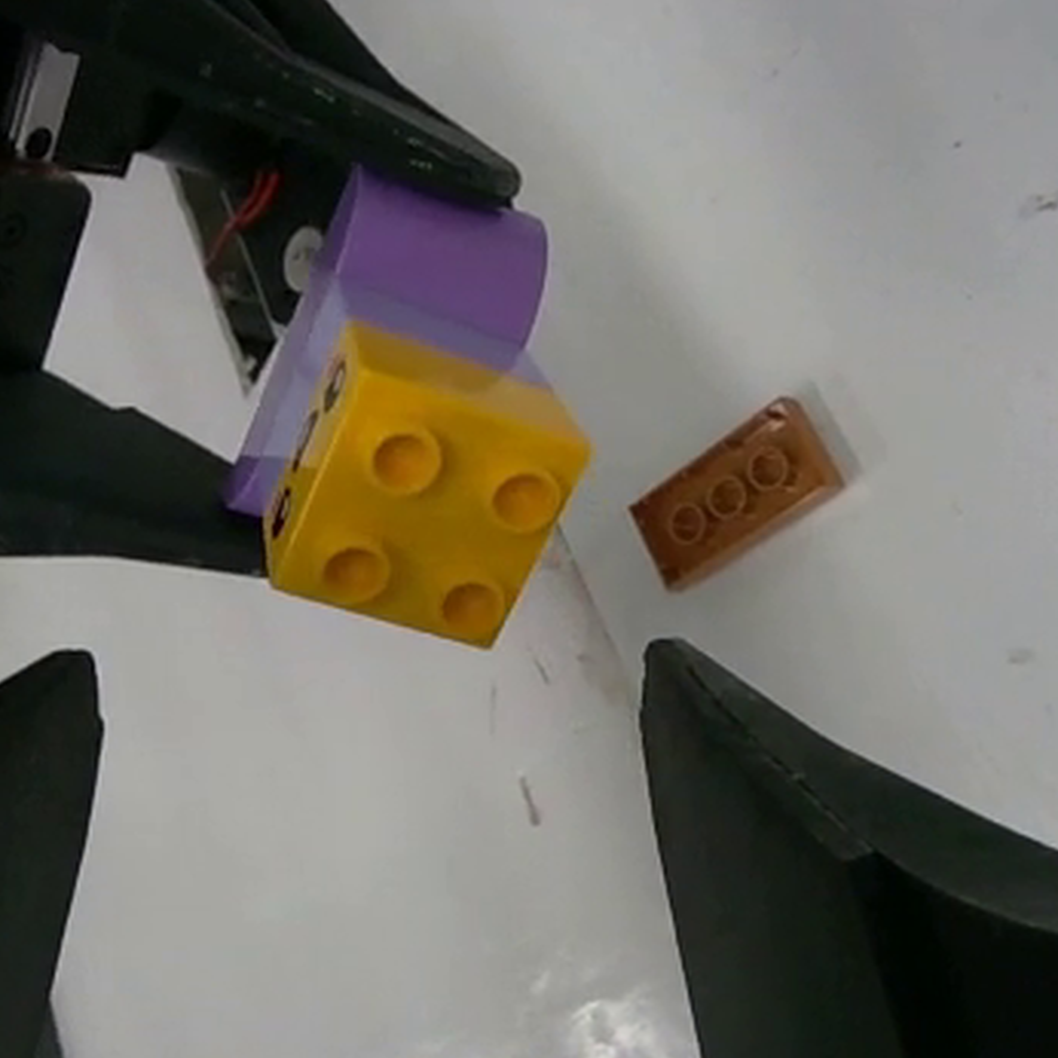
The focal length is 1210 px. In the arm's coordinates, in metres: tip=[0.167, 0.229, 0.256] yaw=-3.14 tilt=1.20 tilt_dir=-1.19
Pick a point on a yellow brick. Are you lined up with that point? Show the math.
Yellow brick: at (438, 466)
Where the gripper would land if lowered vertically: (1013, 691)
Error right in the image ≈ 0.010 m (as if seen from straight overhead; perspective puts the point's pixel left of the landing spot)
Error up in the image ≈ 0.024 m
Image right, in the arm's axes = (cos(yaw), sin(yaw)) = (cos(-3.14), sin(-3.14)) = (-1.000, -0.002)
Image up, in the arm's axes = (-sin(yaw), cos(yaw)) = (0.002, -1.000)
Move = error right × image right + error up × image up = 0.010 × (-1.000, -0.002) + 0.024 × (0.002, -1.000) = (-0.010, -0.024) m
Target = tip + move = (0.167, 0.229) + (-0.010, -0.024) = (0.157, 0.205) m
Length of the move = √((-0.010)² + (-0.024)²) = 0.026 m
Lined up (within 0.02 m)? 0.026 ≥ 0.02, so no
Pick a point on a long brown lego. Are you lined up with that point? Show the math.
Long brown lego: at (769, 472)
Where the gripper would land if lowered vertically: (1013, 691)
Error right in the image ≈ -0.062 m
Error up in the image ≈ 0.067 m
Image right, in the arm's axes = (cos(yaw), sin(yaw)) = (cos(-3.14), sin(-3.14)) = (-1.000, -0.002)
Image up, in the arm's axes = (-sin(yaw), cos(yaw)) = (0.002, -1.000)
Move = error right × image right + error up × image up = -0.062 × (-1.000, -0.002) + 0.067 × (0.002, -1.000) = (0.062, -0.067) m
Target = tip + move = (0.167, 0.229) + (0.062, -0.067) = (0.229, 0.162) m
Length of the move = √(0.062² + (-0.067)²) = 0.091 m
Lined up (within 0.02 m)? 0.091 ≥ 0.02, so no
